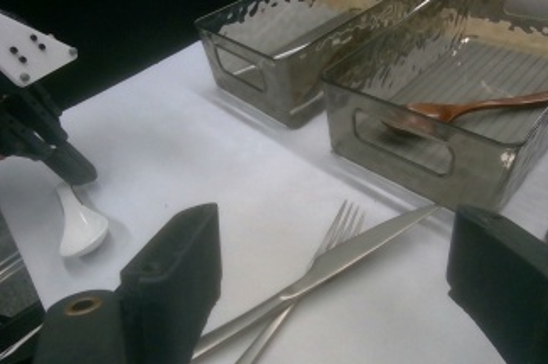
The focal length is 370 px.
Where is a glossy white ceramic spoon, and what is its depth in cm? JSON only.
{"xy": [85, 223], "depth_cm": 31.9}
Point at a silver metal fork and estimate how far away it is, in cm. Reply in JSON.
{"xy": [344, 228], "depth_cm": 28.0}
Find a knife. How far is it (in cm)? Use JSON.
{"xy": [354, 248], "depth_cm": 24.8}
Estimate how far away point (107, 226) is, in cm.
31.1
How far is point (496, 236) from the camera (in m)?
0.080
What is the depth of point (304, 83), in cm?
34.5
